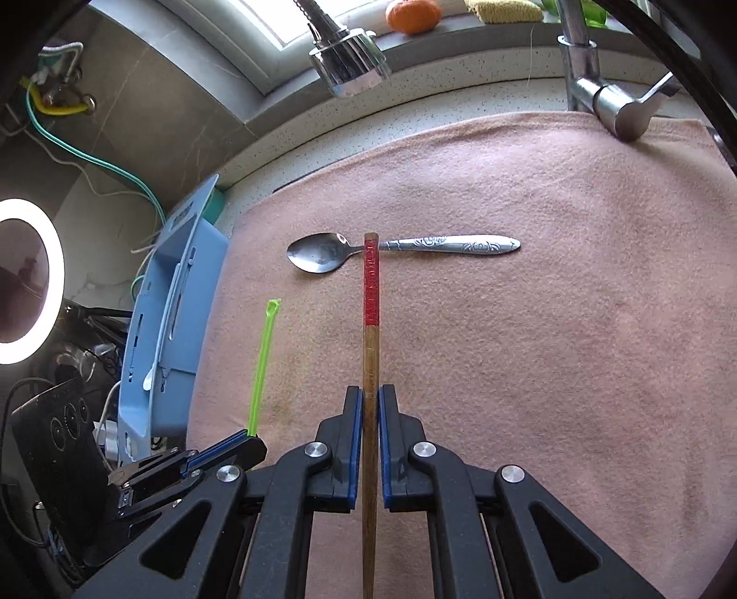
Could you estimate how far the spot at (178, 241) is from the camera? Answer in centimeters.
Approx. 33.1 centimeters

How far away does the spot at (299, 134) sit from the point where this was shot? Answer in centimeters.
Approx. 36.4 centimeters

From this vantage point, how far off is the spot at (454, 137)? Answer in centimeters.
Approx. 18.5 centimeters

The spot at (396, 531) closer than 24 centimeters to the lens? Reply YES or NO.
YES

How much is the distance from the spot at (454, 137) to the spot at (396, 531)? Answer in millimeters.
Approx. 272 millimeters

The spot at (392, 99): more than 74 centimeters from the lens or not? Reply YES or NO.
NO

